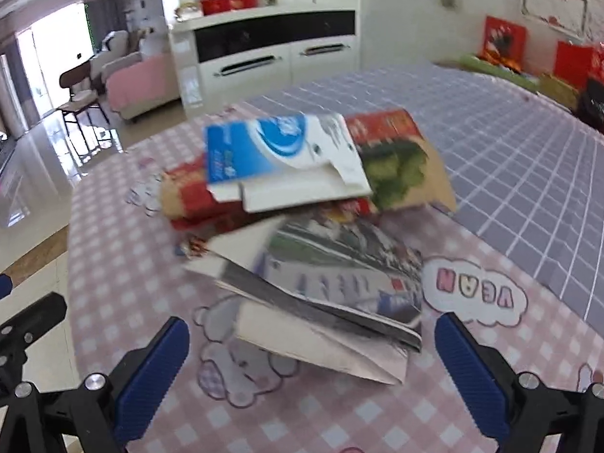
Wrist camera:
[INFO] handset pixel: Not in view
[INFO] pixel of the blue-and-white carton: (280, 157)
